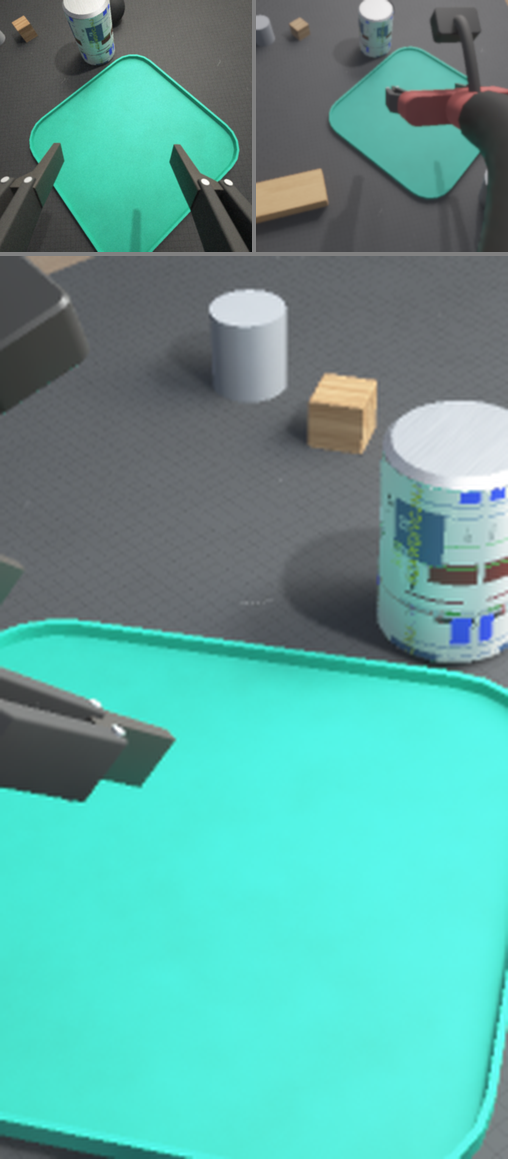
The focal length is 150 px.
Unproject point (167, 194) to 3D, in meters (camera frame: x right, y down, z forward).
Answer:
(0.067, 0.111, 0.242)

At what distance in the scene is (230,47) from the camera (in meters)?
0.324

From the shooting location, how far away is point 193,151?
0.261 m

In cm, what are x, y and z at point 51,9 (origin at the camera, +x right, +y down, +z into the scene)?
(-19.1, -30.0, 36.7)

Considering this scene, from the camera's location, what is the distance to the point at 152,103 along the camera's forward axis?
288 mm

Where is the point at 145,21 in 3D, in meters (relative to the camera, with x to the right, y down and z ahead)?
(0.044, -0.244, 0.349)

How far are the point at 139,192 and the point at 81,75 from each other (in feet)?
0.841

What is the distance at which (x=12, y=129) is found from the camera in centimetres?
27.8

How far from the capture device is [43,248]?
0.734 feet

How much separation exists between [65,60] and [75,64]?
0.026m

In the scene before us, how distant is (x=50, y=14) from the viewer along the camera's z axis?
14.27 inches

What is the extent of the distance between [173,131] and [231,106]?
0.397 ft

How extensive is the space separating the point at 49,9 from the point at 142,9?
236mm

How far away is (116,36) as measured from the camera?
33.9 centimetres

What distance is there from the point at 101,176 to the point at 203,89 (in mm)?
254

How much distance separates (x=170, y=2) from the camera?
364 mm

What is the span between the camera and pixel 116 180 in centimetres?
24.9
